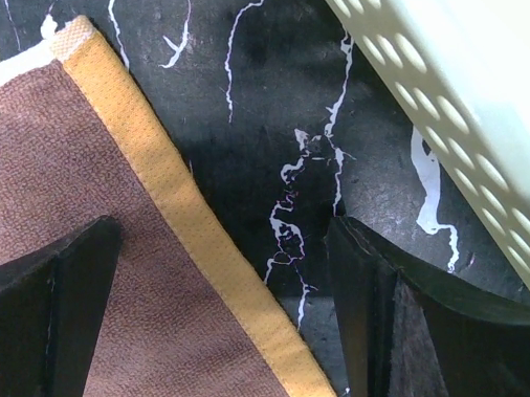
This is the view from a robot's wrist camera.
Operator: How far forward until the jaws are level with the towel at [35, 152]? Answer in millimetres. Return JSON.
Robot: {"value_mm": 17}
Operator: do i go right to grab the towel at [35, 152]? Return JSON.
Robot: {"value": false}
